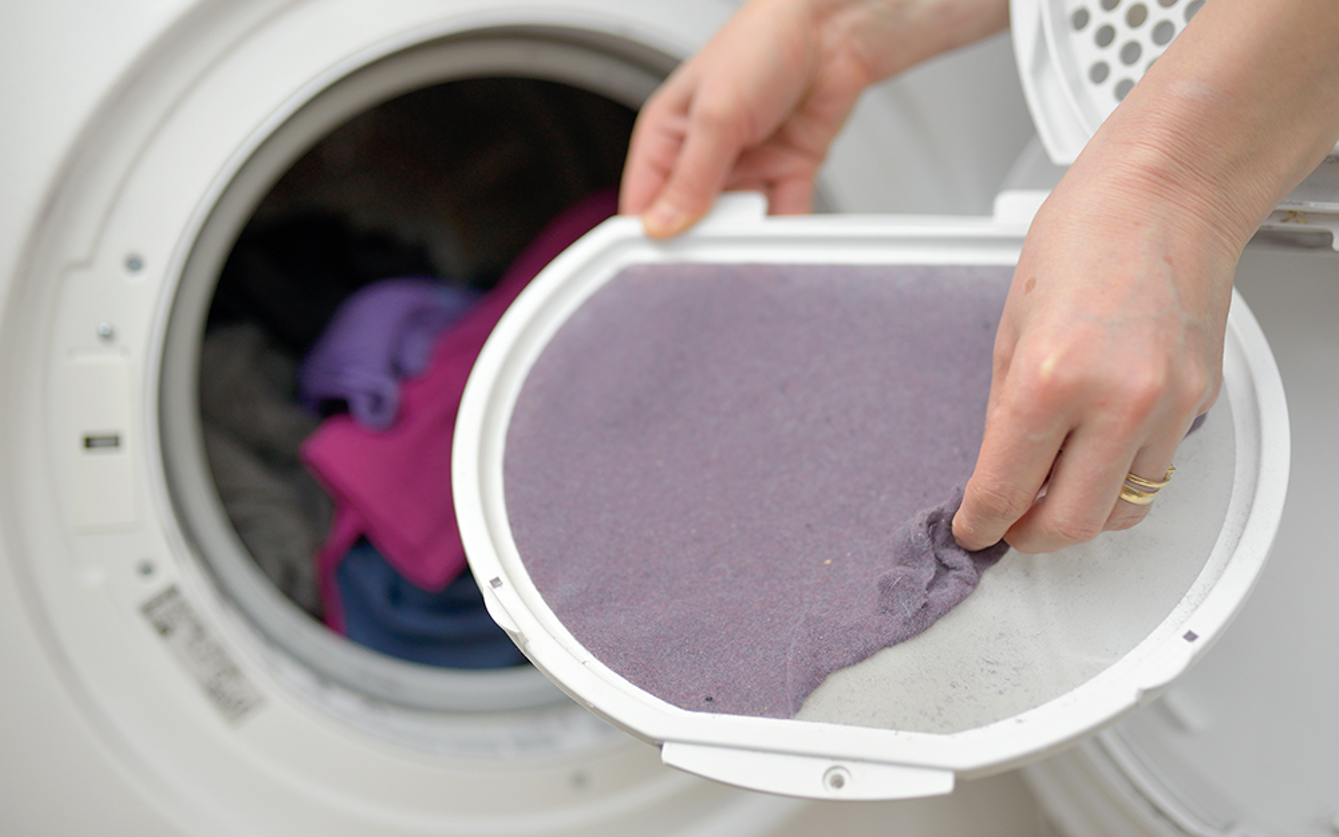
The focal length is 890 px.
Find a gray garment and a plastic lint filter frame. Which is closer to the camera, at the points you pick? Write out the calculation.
Gray garment: pixel (264, 457), depth ≈ 54.8 cm
Plastic lint filter frame: pixel (968, 658), depth ≈ 29.2 cm
Compare the depths: 29.2 < 54.8
Answer: plastic lint filter frame
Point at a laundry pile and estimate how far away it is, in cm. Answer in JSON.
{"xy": [358, 429], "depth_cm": 51.2}
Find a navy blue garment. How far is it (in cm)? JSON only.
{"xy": [419, 616], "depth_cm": 52.8}
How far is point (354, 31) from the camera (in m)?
0.396
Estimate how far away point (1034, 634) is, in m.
0.295
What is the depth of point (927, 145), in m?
0.485
